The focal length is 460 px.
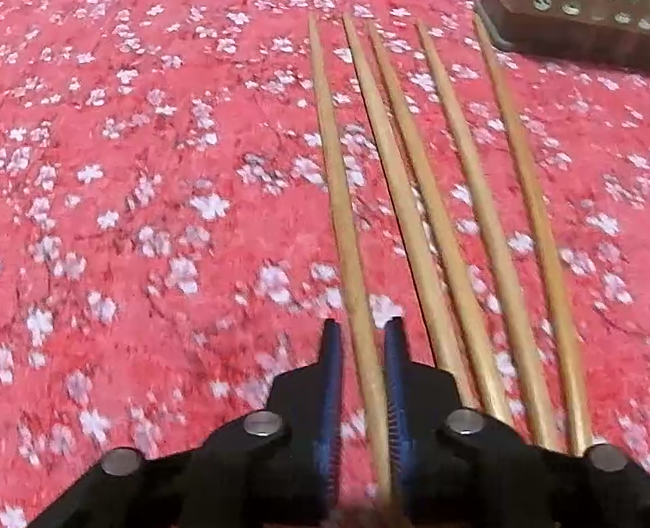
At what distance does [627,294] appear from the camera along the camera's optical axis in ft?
0.458

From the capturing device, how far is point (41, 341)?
13.1 centimetres

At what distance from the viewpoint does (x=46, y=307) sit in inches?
5.40

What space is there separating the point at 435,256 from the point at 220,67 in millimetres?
136

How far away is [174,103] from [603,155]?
19.2 centimetres

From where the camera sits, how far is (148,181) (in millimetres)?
165

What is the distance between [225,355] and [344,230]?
0.186 feet

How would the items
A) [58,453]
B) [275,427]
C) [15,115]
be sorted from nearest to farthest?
[275,427], [58,453], [15,115]

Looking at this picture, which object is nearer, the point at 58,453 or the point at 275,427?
the point at 275,427

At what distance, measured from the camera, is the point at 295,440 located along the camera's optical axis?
8.0cm

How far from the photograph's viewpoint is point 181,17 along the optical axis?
229 mm

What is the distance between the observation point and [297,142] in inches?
6.91

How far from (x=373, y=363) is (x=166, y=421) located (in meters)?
0.062

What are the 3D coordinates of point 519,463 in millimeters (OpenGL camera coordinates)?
(31, -34, -67)

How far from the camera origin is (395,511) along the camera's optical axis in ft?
0.357

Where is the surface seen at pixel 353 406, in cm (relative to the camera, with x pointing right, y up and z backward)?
(0.8, -4.0, -12.5)

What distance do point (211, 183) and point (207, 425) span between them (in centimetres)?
8.7

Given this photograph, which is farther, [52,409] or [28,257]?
[28,257]

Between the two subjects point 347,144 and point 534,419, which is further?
point 347,144

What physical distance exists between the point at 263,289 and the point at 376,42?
0.462ft

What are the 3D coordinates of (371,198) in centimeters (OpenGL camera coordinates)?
(1.6, 2.3, -16.2)

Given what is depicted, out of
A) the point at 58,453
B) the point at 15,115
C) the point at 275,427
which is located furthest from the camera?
the point at 15,115

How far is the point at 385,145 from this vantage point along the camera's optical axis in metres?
0.172
